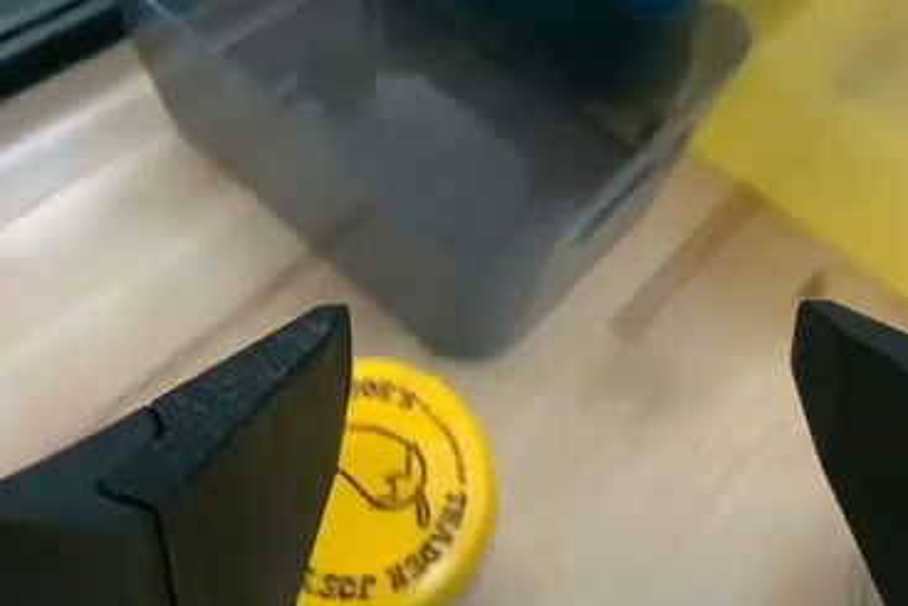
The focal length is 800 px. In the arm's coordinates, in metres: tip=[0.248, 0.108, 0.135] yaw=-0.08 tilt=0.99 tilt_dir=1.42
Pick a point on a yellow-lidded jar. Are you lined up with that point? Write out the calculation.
Yellow-lidded jar: pixel (397, 500)
Where the gripper would land, going straight down: (485, 576)
Offset right in the image: about -0.024 m
Offset up in the image: about -0.011 m (as if seen from straight overhead; perspective puts the point's pixel above the landing spot)
Image right, in the arm's axes = (cos(yaw), sin(yaw)) = (cos(-0.08), sin(-0.08)) = (0.997, -0.080)
Image up, in the arm's axes = (-sin(yaw), cos(yaw)) = (0.080, 0.997)
Move = offset right * image right + offset up * image up = -0.024 * (0.997, -0.080) + (-0.011) * (0.080, 0.997) = (-0.025, -0.009) m
New position = tip + move = (0.248, 0.108) + (-0.025, -0.009) = (0.223, 0.099) m
Length of the move = sqrt((-0.025)^2 + (-0.009)^2) = 0.027 m
Lined up (within 0.02 m)? 0.027 >= 0.02, so no
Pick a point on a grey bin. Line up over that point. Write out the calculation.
Grey bin: pixel (421, 166)
Where the gripper would land, going straight down: (485, 576)
Offset right in the image: about -0.027 m
Offset up in the image: about 0.146 m
Image right, in the arm's axes = (cos(yaw), sin(yaw)) = (cos(-0.08), sin(-0.08)) = (0.997, -0.080)
Image up, in the arm's axes = (-sin(yaw), cos(yaw)) = (0.080, 0.997)
Move = offset right * image right + offset up * image up = -0.027 * (0.997, -0.080) + 0.146 * (0.080, 0.997) = (-0.015, 0.148) m
New position = tip + move = (0.248, 0.108) + (-0.015, 0.148) = (0.233, 0.256) m
Length of the move = sqrt((-0.015)^2 + 0.148^2) = 0.149 m
Lined up to begin with (within 0.02 m)? 0.149 >= 0.02, so no
